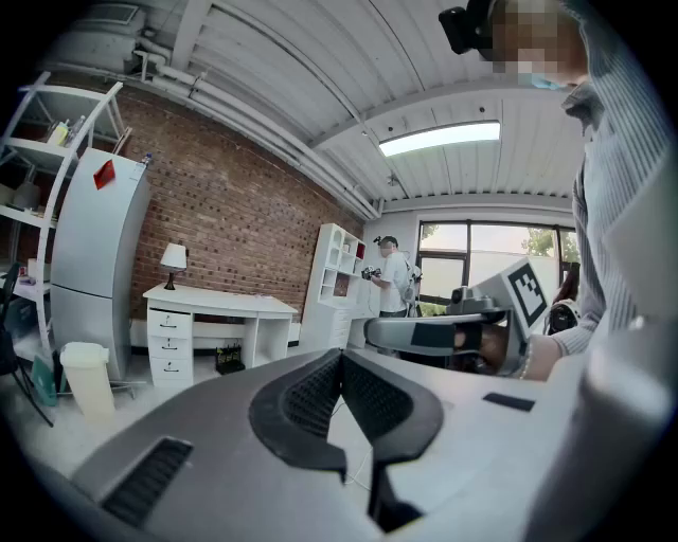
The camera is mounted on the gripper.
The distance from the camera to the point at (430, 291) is 2.91 m.
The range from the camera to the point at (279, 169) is 1.93 m.
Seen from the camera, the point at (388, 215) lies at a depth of 3.36 m.
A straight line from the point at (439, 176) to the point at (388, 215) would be 1.36 m long.
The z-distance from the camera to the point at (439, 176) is 2.17 m.
